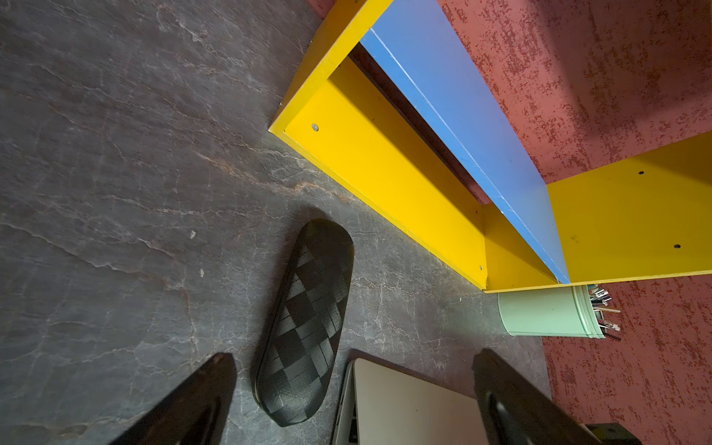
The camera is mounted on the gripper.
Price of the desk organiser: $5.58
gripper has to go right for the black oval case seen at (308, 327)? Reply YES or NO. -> NO
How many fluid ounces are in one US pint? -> There are 16 US fluid ounces in one US pint.
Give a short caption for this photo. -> Black case on a grey desk near a colourful shelf
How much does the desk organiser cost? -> $5.58
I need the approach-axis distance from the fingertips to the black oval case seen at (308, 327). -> 0.081 metres
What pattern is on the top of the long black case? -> A woven, checkered pattern
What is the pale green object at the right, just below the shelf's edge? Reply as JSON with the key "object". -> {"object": "cup holding pens or similar thin items"}
